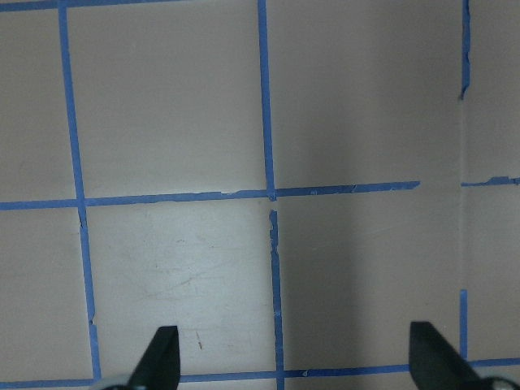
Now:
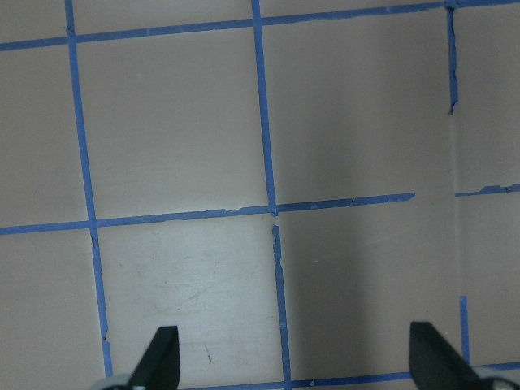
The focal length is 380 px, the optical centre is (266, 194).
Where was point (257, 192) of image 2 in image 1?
[255, 175]
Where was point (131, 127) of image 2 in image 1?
[123, 102]
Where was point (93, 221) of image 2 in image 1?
[82, 200]
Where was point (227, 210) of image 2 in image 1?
[222, 193]
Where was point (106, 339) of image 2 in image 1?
[93, 322]
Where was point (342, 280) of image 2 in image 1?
[340, 269]
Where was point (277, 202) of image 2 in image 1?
[275, 186]
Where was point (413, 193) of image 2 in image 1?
[418, 182]
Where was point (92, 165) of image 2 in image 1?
[81, 140]
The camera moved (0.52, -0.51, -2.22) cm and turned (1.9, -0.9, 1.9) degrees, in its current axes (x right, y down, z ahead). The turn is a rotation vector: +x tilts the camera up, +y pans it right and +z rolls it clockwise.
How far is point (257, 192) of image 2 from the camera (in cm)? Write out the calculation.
In image 1: (255, 175)
Lens distortion: small
Corrected for the turn = (255, 175) rotated by (-1.9, 0.9, -1.9) degrees = (261, 188)
Disparity in x = 261 − 257 = 4 px, too small to triangulate
Depth by eye ≈ 49.0 cm
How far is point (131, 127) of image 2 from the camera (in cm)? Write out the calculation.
In image 1: (123, 102)
Lens distortion: small
Corrected for the turn = (123, 102) rotated by (-1.9, 0.9, -1.9) degrees = (128, 120)
Disparity in y = 120 − 127 = -7 px, too small to triangulate
Depth by eye ≈ 48.5 cm
